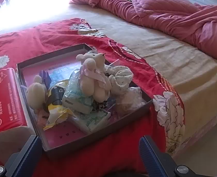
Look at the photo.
dist the surface at (14, 164) to the teddy bear at (93, 75)?
[1] 18.3 centimeters
[2] 12.4 centimeters
[3] 27.1 centimeters
[4] 8.4 centimeters
[1] 18.3 centimeters
How far is it from the surface at (41, 107) over to the surface at (99, 46)?
[1] 31.7 centimeters
[2] 50.6 centimeters
[3] 19.8 centimeters
[1] 31.7 centimeters
i need the depth for the teddy bear at (93, 75)
[1] 4.5 centimeters
[2] 13.8 centimeters
[3] 24.2 centimeters
[4] 7.9 centimeters
[3] 24.2 centimeters
How do the surface at (79, 127) and the surface at (38, 59) compare, which is closer to the camera?
[1] the surface at (79, 127)
[2] the surface at (38, 59)
[1] the surface at (79, 127)
Which of the surface at (14, 164) and the surface at (99, 46) is the camera farther from?
[1] the surface at (14, 164)
[2] the surface at (99, 46)
[2] the surface at (99, 46)
distance from camera to the surface at (41, 107)?
[1] 17.7 centimeters
[2] 11.1 centimeters
[3] 44.9 centimeters
[4] 28.2 centimeters
[4] 28.2 centimeters
Work out how far the surface at (215, 68) is from the camera's viewpoint.
[1] 48.3 centimeters
[2] 27.9 centimeters
[1] 48.3 centimeters
Camera-to-surface at (5, 161) range?
[1] 20.2 centimeters
[2] 7.0 centimeters
[3] 4.1 centimeters
[4] 11.9 centimeters
[1] 20.2 centimeters
